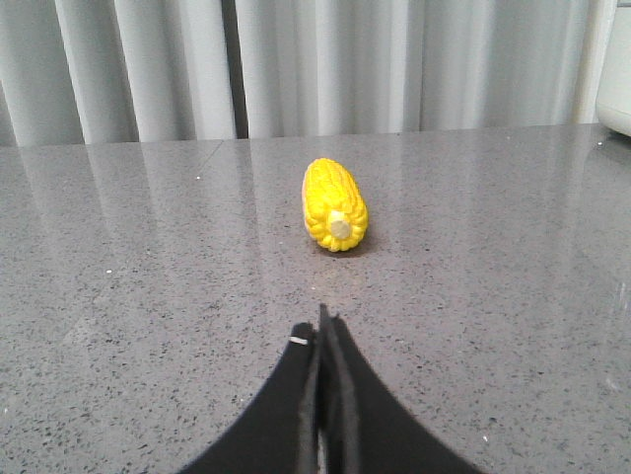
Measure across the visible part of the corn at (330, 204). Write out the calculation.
True span ≈ 4.8 cm
Edge pixels: (303, 208), (364, 200)
Span in pixels = √((364 - 303)² + (208 - 200)²) = 62 px
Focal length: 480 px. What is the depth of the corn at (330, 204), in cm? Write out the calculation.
Depth = focal length · true span / span in pixels = 480 · 4.8 / 62 = 37.2 cm
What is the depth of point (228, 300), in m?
0.32
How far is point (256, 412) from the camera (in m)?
0.08
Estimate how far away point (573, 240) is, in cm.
38.0
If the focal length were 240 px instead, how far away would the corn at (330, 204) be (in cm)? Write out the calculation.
Depth = focal length · true span / span in pixels = 240 · 4.8 / 62 = 18.6 cm
